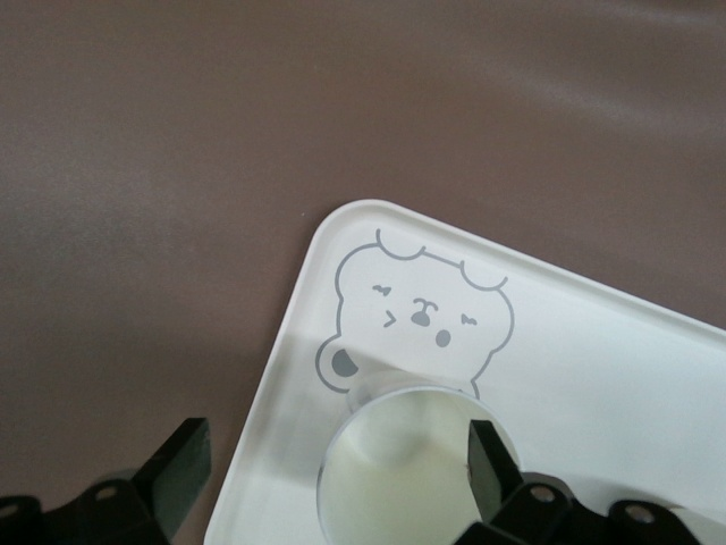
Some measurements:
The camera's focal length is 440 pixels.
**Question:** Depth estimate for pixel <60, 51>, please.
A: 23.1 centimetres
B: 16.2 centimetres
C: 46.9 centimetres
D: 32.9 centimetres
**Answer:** A

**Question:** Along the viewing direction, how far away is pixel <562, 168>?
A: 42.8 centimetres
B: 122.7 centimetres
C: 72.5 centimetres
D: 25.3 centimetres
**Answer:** D

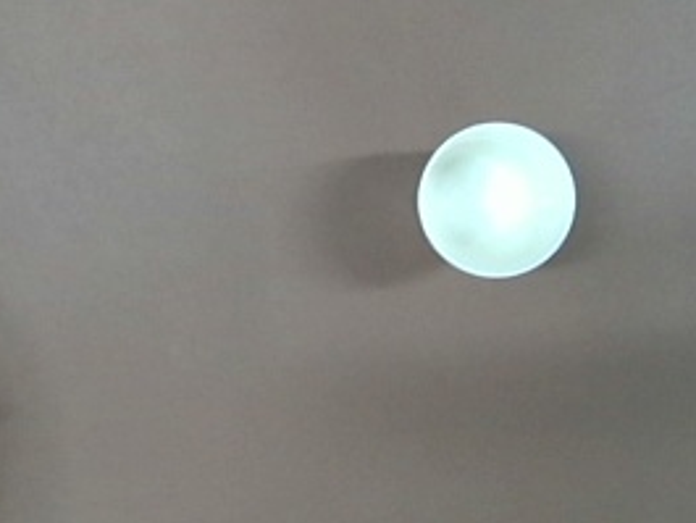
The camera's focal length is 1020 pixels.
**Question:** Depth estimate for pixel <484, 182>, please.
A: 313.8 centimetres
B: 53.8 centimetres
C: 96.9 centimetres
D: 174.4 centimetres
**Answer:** B

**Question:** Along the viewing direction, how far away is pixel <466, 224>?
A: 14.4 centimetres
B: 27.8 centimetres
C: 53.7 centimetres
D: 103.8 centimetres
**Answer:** C

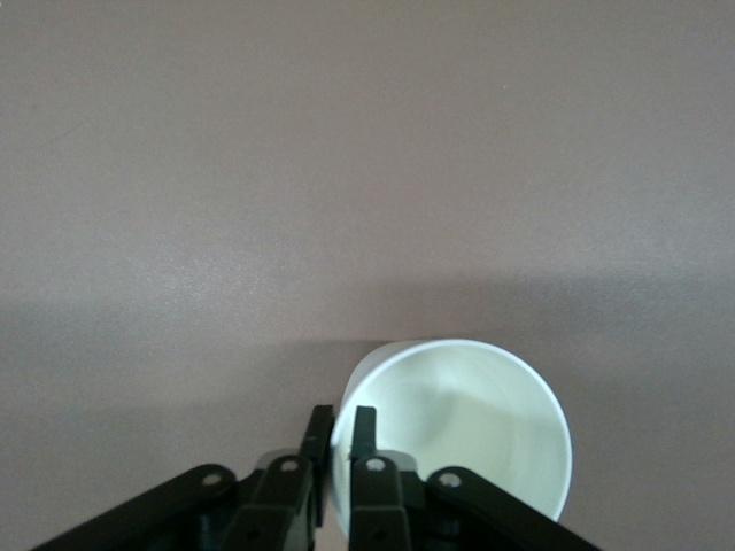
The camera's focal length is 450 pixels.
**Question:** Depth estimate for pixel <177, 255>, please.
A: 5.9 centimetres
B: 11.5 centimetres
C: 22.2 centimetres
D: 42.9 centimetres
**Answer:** C

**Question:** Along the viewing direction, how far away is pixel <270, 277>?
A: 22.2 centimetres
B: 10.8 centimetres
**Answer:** A

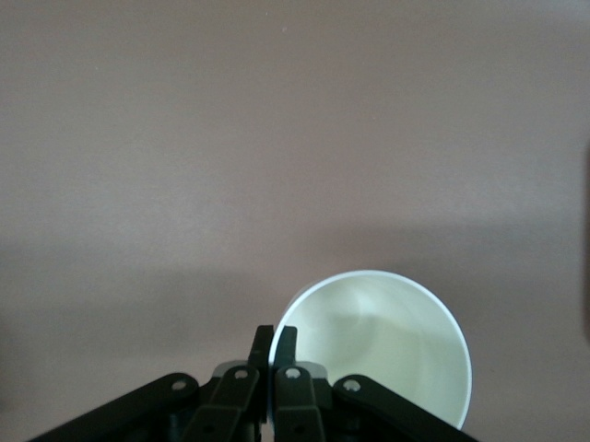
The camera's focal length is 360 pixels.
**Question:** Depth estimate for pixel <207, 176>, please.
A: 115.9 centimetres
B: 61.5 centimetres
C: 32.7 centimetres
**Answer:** C

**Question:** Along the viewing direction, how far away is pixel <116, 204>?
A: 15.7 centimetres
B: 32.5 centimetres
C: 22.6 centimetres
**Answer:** B

